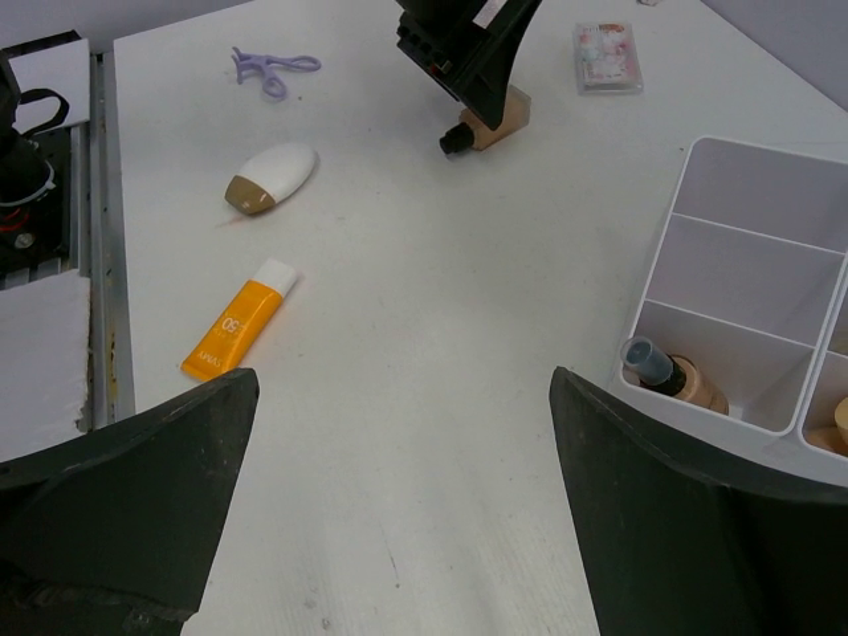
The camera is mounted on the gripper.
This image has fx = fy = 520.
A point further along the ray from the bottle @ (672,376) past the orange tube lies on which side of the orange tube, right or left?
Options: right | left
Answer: left
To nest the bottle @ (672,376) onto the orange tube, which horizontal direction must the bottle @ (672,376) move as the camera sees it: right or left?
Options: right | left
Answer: left
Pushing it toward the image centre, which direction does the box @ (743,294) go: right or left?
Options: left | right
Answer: left
